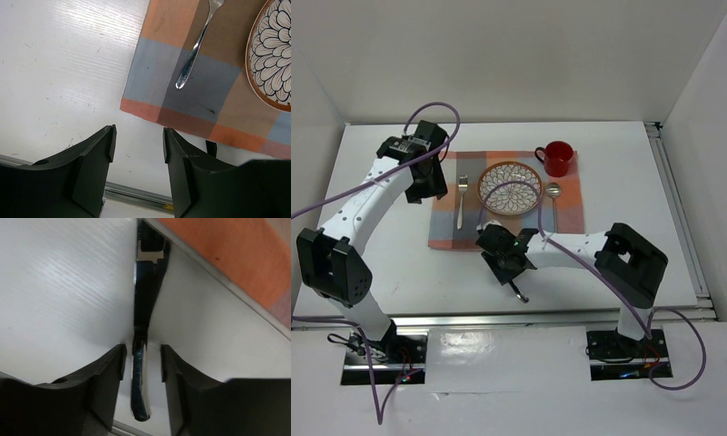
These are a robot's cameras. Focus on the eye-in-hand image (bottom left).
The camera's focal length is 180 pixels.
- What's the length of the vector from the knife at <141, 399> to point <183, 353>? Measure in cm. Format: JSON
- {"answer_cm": 5.3}
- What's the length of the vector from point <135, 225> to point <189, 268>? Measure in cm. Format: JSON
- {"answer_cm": 4.3}
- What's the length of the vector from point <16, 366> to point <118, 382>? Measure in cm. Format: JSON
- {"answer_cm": 10.4}
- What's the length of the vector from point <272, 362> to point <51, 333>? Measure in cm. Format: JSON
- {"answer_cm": 19.2}
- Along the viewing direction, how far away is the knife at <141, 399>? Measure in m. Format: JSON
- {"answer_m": 0.153}
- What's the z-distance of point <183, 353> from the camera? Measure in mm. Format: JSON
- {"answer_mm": 153}
